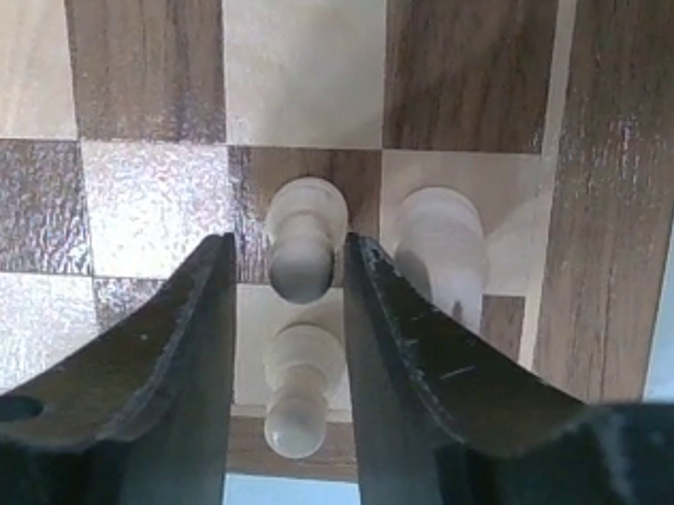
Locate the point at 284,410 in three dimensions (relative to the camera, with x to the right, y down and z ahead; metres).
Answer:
(-0.010, 0.029, 0.162)

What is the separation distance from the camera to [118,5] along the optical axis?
14.8 cm

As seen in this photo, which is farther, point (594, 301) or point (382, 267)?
point (594, 301)

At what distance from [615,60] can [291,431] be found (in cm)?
9.0

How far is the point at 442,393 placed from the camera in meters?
0.081

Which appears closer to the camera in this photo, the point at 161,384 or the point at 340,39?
the point at 161,384

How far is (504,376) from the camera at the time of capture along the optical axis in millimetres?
86

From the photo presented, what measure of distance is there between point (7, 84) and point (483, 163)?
9.3 cm

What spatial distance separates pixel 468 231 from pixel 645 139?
0.124 ft

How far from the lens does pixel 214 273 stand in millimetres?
119

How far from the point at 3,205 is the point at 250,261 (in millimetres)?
52

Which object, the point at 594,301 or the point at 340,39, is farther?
the point at 594,301

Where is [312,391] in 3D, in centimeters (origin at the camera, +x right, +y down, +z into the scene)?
(-0.5, 2.7, 16.9)

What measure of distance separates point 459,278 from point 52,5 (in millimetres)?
89

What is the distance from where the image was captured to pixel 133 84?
0.509 ft

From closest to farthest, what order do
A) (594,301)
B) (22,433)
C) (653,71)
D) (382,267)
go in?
(22,433) < (382,267) < (653,71) < (594,301)

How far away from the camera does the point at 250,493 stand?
0.233m

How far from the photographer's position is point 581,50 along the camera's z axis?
0.147 m

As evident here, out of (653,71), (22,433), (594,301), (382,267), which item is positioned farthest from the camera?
(594,301)

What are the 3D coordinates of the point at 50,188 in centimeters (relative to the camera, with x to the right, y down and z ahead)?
(-5.8, -1.3, 16.6)

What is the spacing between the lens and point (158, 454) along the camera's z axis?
0.232 feet

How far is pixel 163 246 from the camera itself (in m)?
0.171

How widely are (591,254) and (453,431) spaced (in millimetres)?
108
